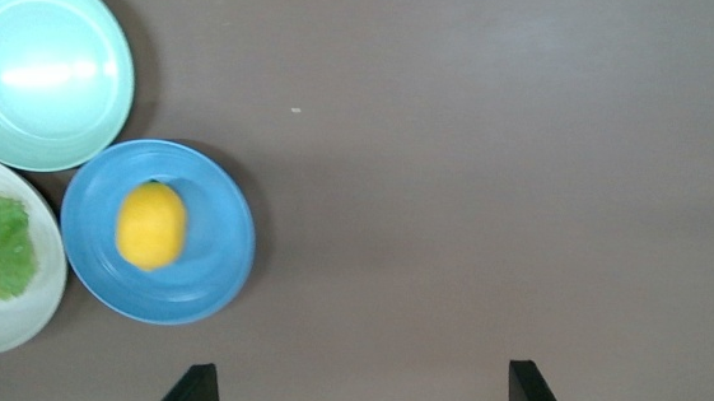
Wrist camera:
Query: With the gripper not moving, is it right or left that the lemon must go in the image to align with it?
Result: right
Query: Does going left move the gripper away from the blue plate near (214, 248)? True or false?
Result: false
Query: Does a forward translation of 74 cm carry the gripper's fingertips past the point level with the lemon? True or false?
Result: true
